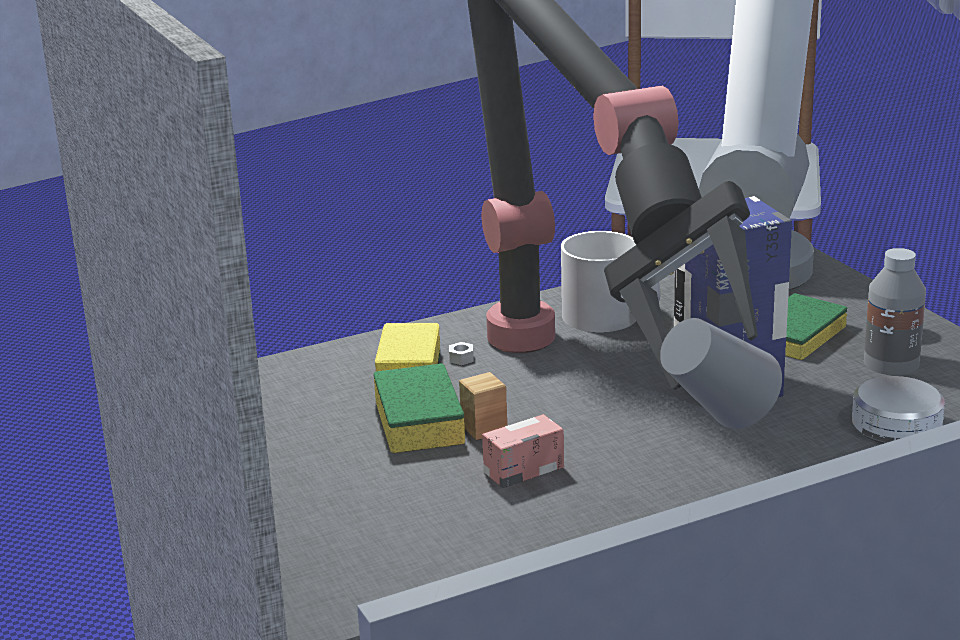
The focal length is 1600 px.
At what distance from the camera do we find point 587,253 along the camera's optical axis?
1811 millimetres

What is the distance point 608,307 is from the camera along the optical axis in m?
1.751

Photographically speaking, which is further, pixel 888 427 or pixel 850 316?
pixel 850 316

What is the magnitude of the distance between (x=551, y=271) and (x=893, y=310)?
2516 mm

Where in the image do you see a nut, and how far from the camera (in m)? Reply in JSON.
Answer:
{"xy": [461, 353], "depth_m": 1.698}

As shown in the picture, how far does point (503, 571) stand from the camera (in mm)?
997

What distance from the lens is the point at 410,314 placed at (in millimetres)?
3913

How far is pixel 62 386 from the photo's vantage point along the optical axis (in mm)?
3631

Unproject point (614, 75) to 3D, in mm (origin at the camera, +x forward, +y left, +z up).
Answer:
(1517, -128, 232)

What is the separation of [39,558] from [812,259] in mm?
1736

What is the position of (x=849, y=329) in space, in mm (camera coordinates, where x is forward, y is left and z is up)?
(1748, -403, -10)

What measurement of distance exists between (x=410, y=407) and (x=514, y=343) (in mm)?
205

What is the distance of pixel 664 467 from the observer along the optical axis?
4.911 feet

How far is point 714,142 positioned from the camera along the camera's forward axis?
3.591m

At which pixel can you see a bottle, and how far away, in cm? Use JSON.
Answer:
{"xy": [895, 316], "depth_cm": 161.9}

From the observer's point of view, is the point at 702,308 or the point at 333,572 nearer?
the point at 333,572

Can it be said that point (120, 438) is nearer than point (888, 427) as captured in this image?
No

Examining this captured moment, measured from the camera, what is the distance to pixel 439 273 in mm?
4134

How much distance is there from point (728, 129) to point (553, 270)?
2.322 m
